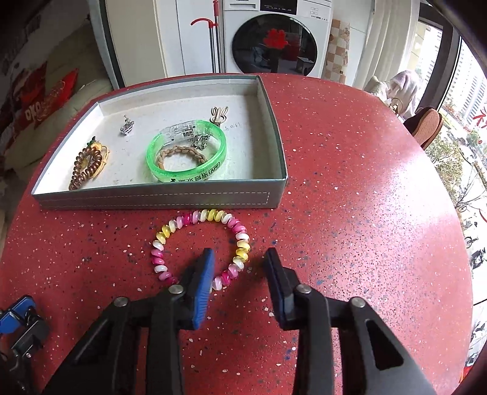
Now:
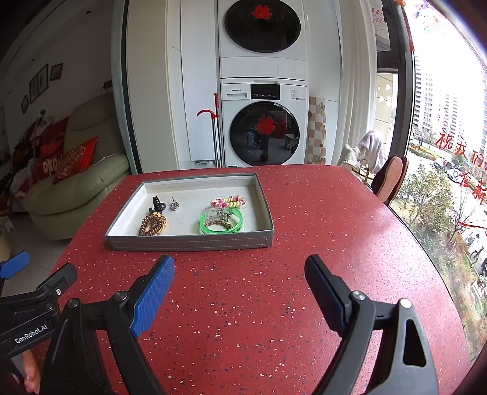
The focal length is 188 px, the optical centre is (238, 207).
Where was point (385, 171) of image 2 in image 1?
[419, 120]
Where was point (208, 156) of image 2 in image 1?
[204, 70]
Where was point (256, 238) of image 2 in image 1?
[247, 193]
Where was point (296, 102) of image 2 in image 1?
[315, 20]
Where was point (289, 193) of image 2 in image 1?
[310, 112]
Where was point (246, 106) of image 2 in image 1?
[253, 17]
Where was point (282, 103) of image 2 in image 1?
[299, 19]
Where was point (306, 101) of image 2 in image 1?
[329, 22]
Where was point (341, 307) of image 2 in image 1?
on the gripper
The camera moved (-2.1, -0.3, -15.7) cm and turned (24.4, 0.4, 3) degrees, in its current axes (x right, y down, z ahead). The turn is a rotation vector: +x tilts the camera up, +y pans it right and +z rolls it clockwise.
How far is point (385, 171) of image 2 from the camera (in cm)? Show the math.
Same point in image 1: (419, 120)
Lens distortion: too large to triangulate
Depth ~ 63.7 cm
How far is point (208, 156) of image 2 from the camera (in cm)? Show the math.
Same point in image 1: (204, 70)
Lens distortion: too large to triangulate
Depth ~ 138.4 cm
